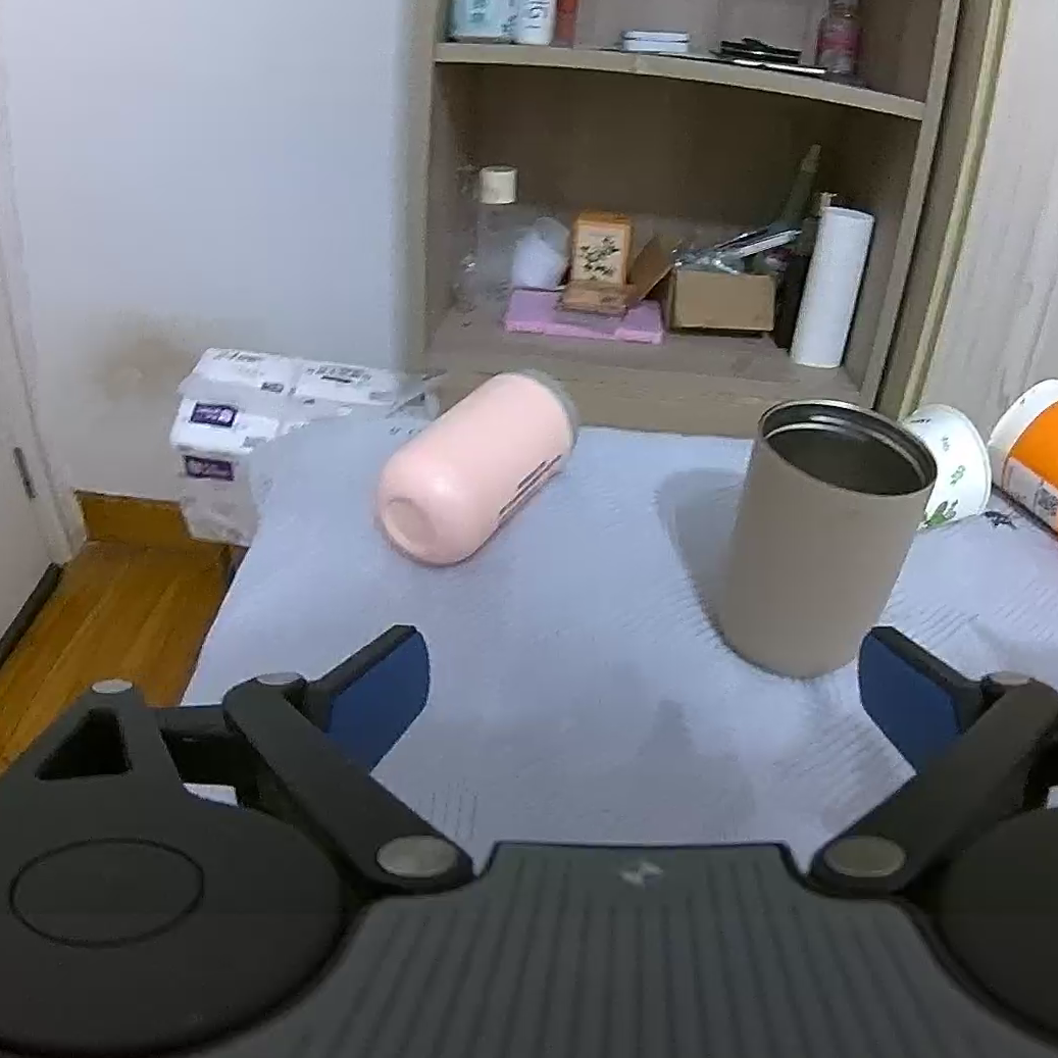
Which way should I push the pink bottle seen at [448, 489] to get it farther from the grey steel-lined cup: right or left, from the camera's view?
left
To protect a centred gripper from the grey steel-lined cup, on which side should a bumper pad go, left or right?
right
